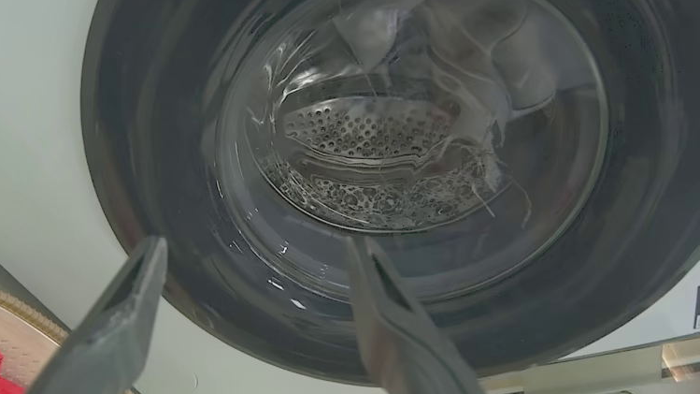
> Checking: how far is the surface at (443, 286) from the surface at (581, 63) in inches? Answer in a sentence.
Going straight from the surface at (443, 286) to the surface at (581, 63) covers 8.8 in.
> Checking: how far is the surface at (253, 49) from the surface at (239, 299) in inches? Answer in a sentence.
Going straight from the surface at (253, 49) to the surface at (239, 299) covers 9.0 in.
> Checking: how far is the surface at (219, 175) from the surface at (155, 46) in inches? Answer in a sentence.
Going straight from the surface at (219, 175) to the surface at (155, 46) covers 4.6 in.
